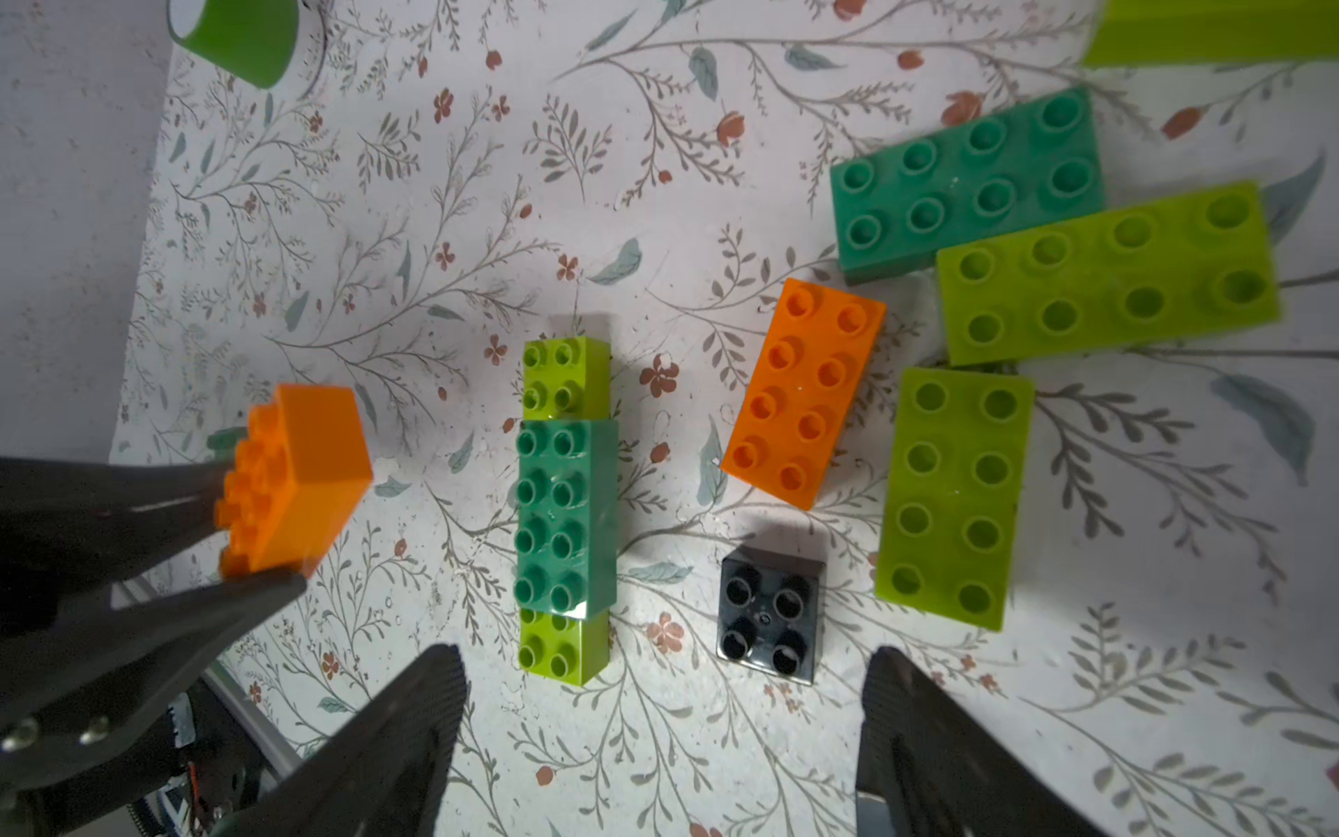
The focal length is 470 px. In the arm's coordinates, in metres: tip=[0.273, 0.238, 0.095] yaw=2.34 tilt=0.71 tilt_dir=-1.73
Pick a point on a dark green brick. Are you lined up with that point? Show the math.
Dark green brick: pixel (566, 507)
Going straight down, the gripper lands at: (756, 594)
Offset right in the picture ≈ -0.058 m
Offset up in the picture ≈ 0.025 m
Picture right, in the arm's axes = (cos(yaw), sin(yaw)) = (cos(2.34), sin(2.34)) = (-0.696, 0.718)
Picture up, in the arm's axes = (-sin(yaw), cos(yaw)) = (-0.718, -0.696)
Move = offset right × picture right + offset up × picture up = -0.058 × (-0.696, 0.718) + 0.025 × (-0.718, -0.696) = (0.022, -0.059) m
Goal = tip + move = (0.273, 0.238) + (0.022, -0.059) = (0.295, 0.179) m
Distance to move = √(0.022² + (-0.059)²) = 0.063 m
Lined up (within 0.02 m)? 0.063 ≥ 0.02, so no
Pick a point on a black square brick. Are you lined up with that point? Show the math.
Black square brick: pixel (768, 626)
Going straight down, the gripper lands at: (756, 594)
Offset right in the picture ≈ 0.003 m
Offset up in the picture ≈ -0.010 m
Picture right, in the arm's axes = (cos(yaw), sin(yaw)) = (cos(2.34), sin(2.34)) = (-0.696, 0.718)
Picture up, in the arm's axes = (-sin(yaw), cos(yaw)) = (-0.718, -0.696)
Move = offset right × picture right + offset up × picture up = 0.003 × (-0.696, 0.718) + (-0.010) × (-0.718, -0.696) = (0.005, 0.009) m
Goal = tip + move = (0.273, 0.238) + (0.005, 0.009) = (0.278, 0.247) m
Distance to move = √(0.005² + 0.009²) = 0.010 m
Lined up (within 0.02 m)? 0.010 < 0.02, so yes
